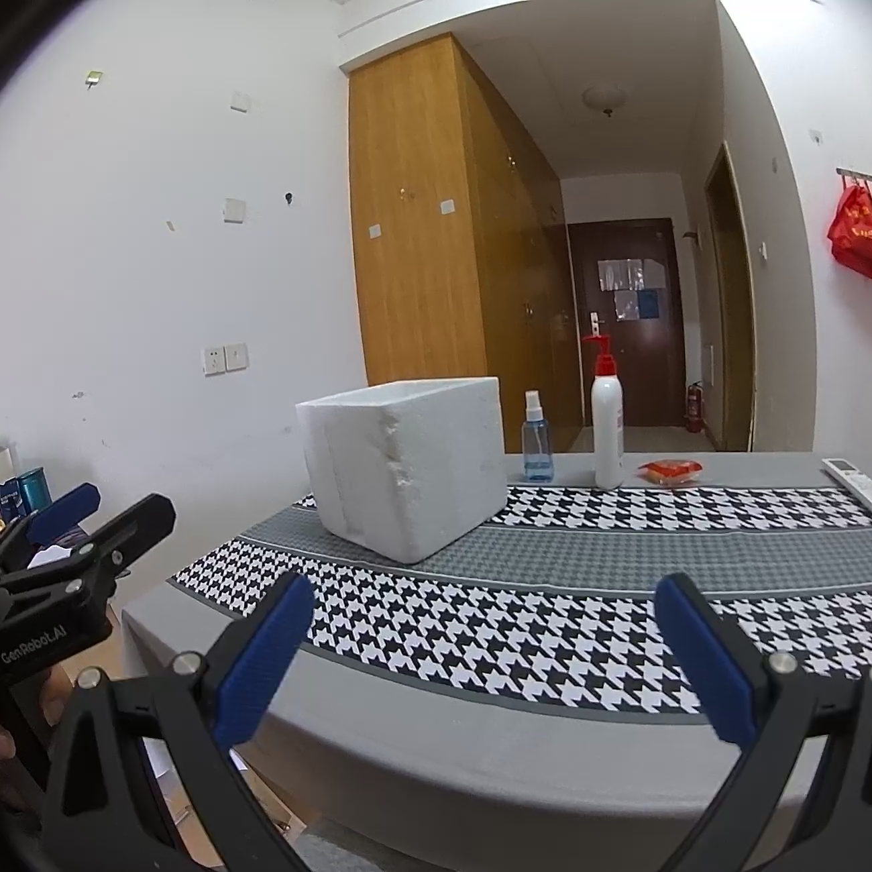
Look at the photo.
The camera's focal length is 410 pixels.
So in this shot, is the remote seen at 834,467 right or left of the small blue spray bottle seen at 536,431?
right
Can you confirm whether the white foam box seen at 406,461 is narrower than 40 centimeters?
yes
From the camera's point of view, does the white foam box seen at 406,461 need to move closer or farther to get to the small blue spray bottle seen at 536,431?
farther
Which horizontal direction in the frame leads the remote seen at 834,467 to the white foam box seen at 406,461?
left
